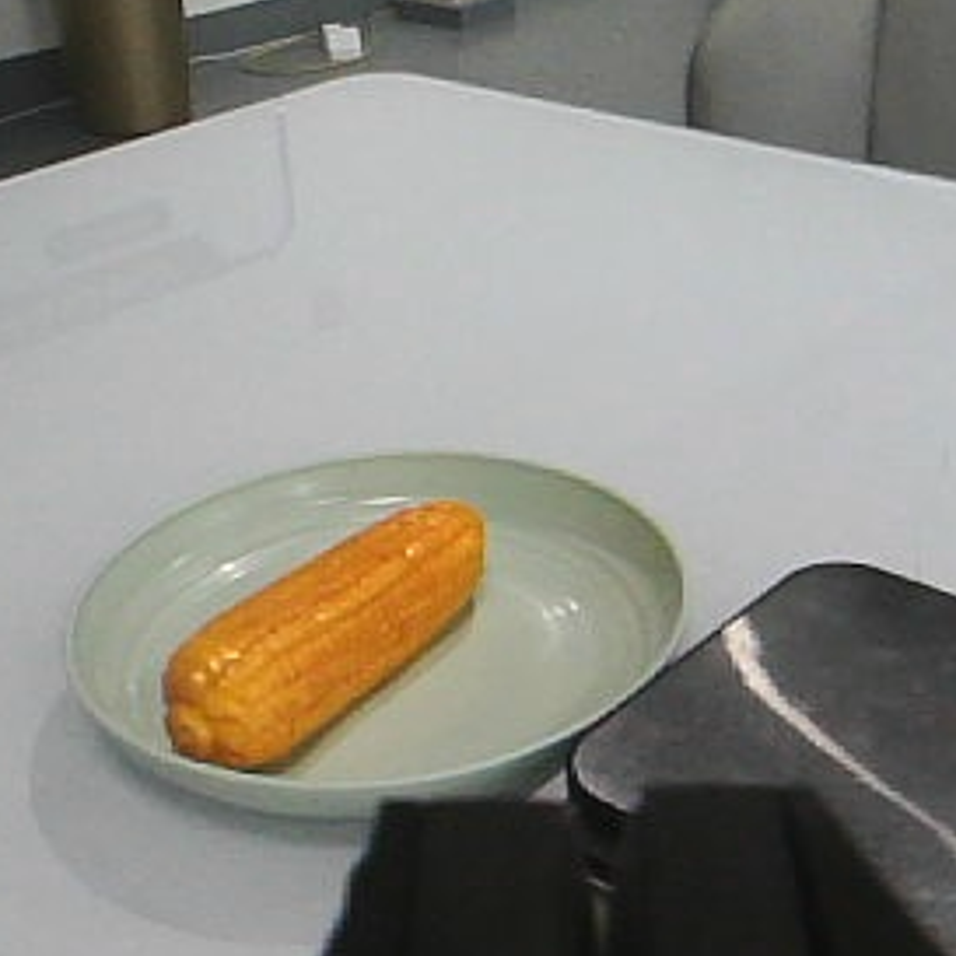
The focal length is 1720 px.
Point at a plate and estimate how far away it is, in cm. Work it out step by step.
Position in the image: (576, 618)
Endpoints: (75, 683), (679, 583)
Size in the image = sqrt((679 - 75)^2 + (683 - 583)^2) = 612 px
Actual size: about 19.2 cm
Depth = focal length * actual size / size in the image = 1720 * 19.2 / 612 = 54.0 cm
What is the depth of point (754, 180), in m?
1.001
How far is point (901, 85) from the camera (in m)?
1.256
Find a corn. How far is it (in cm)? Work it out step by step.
Position in the image: (285, 660)
Endpoints: (285, 574), (373, 691)
Size in the image = sqrt((373 - 285)^2 + (691 - 574)^2) = 146 px
Actual size: about 4.5 cm
Depth = focal length * actual size / size in the image = 1720 * 4.5 / 146 = 53.0 cm
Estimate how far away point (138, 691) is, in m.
0.541
